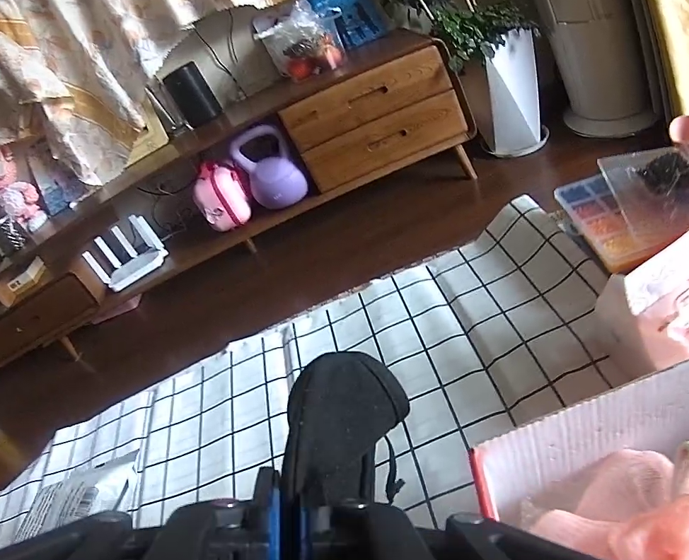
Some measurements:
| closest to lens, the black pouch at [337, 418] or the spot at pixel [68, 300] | The black pouch at [337, 418] |
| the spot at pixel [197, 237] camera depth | 1.7 meters |
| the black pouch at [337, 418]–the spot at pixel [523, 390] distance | 0.3 meters |
